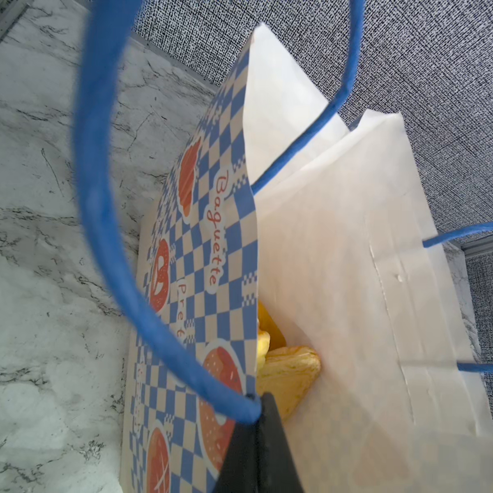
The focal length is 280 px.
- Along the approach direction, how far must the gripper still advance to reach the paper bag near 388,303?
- 9.0 cm
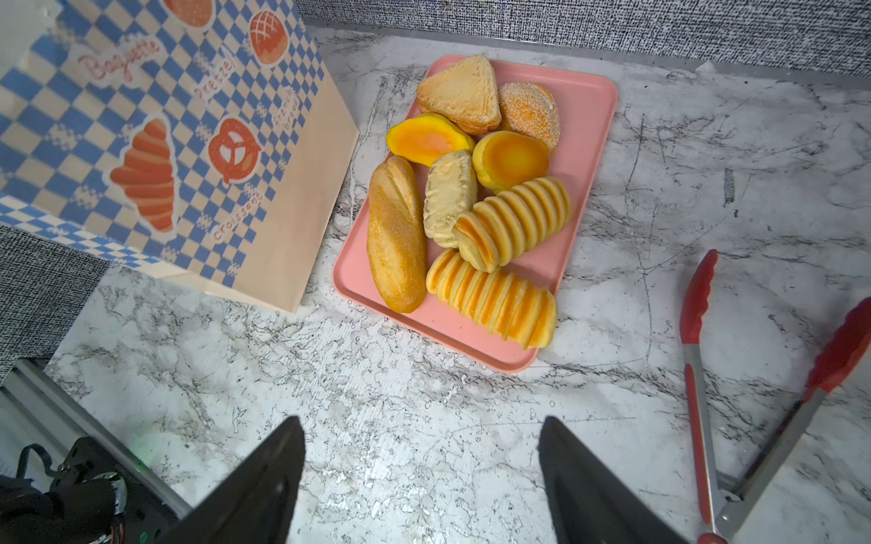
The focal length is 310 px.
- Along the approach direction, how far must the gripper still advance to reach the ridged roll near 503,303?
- 19.8 cm
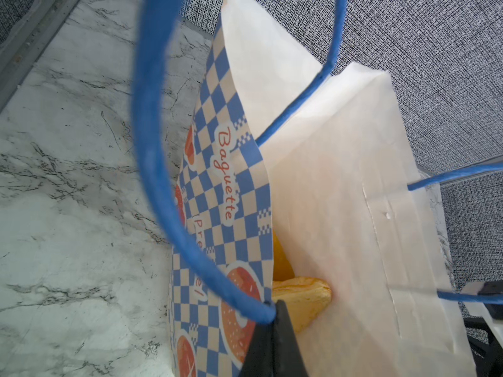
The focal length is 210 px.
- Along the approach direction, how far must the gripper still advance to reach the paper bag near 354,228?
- 9.5 cm
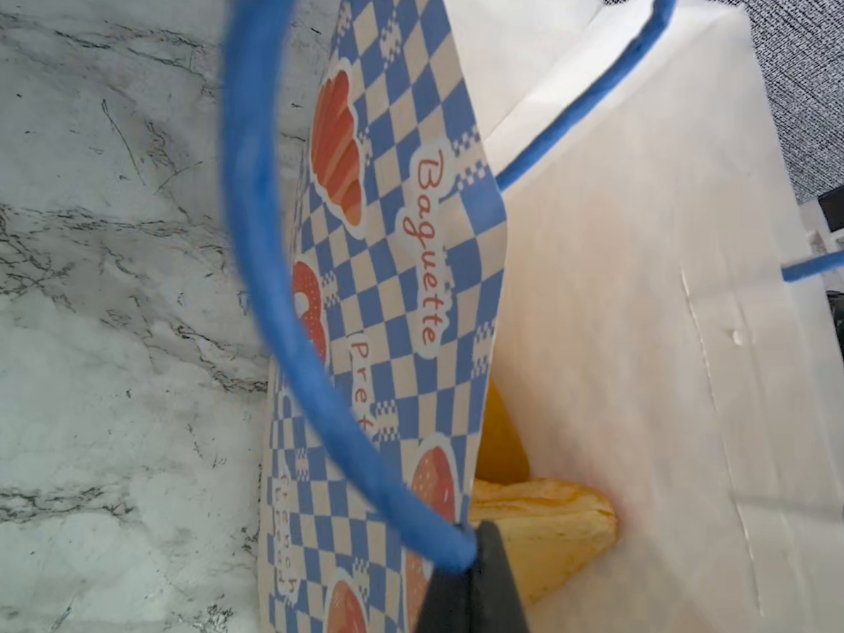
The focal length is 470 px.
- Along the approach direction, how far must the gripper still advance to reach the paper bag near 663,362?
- 10.0 cm
